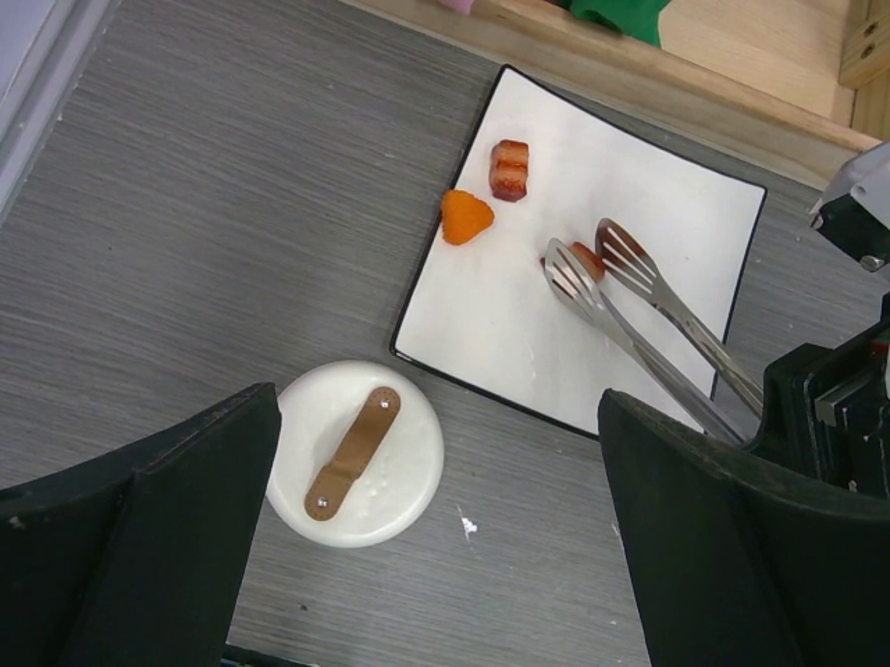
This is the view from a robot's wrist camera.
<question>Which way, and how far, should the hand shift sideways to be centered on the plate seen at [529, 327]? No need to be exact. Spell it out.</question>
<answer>Six centimetres right.</answer>
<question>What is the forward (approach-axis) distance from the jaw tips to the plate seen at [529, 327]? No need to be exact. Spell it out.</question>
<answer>Fifteen centimetres.</answer>
